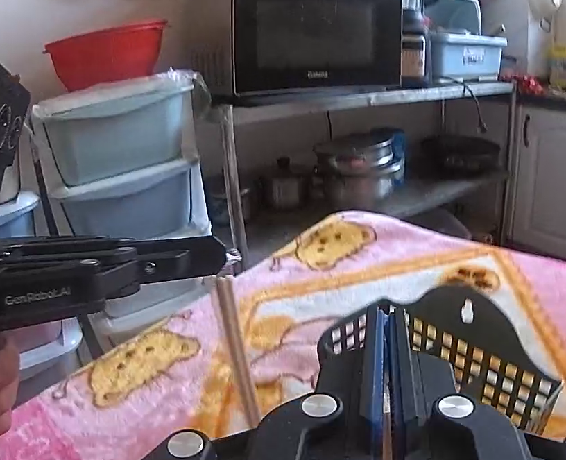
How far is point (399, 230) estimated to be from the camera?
76.2 cm

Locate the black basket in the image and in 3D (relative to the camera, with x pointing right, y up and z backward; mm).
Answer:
(492,355), at (148, -94, -274)

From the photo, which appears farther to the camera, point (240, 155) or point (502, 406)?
point (240, 155)

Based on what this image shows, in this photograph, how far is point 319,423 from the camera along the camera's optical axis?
0.246ft

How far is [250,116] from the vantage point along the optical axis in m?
0.888

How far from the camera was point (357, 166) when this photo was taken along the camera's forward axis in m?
1.122

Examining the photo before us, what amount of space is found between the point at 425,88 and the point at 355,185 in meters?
0.364

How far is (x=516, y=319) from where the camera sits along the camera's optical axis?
0.475 meters

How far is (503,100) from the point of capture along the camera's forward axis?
143.6 cm

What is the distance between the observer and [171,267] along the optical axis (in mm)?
182

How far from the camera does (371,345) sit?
100mm

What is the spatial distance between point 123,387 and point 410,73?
3.538ft

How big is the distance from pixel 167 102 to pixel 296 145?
66.3 centimetres

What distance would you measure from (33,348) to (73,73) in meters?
0.592

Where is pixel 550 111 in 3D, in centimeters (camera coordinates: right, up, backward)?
(97.8, 45.0, -131.5)

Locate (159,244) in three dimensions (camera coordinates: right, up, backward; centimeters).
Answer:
(-5.5, -0.7, -18.3)

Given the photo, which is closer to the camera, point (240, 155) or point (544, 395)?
point (544, 395)

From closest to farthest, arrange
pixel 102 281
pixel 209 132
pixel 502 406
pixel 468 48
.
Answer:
1. pixel 102 281
2. pixel 502 406
3. pixel 209 132
4. pixel 468 48
